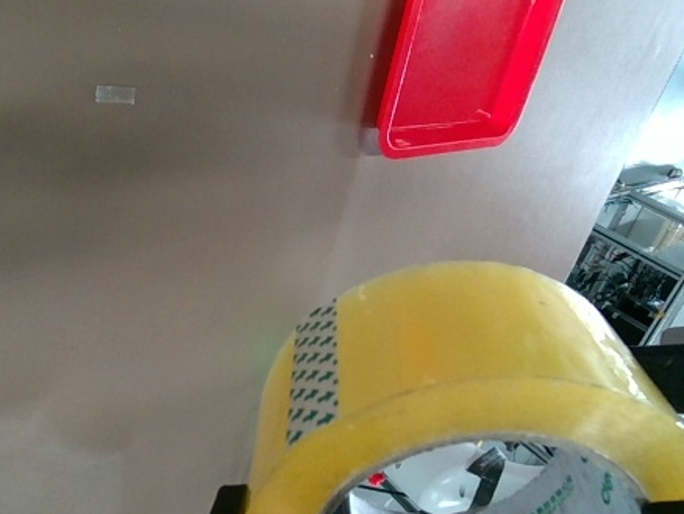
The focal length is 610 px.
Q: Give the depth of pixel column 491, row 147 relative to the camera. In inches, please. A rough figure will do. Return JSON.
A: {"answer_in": 33}
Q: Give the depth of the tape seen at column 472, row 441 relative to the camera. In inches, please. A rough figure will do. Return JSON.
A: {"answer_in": 5}
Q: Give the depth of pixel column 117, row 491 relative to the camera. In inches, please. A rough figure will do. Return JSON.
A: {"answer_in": 28}
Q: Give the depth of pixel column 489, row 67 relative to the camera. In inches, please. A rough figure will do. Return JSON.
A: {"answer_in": 31}
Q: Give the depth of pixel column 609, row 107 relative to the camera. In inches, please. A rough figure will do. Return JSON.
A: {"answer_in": 42}
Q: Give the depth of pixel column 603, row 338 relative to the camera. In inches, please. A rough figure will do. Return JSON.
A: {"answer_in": 5}
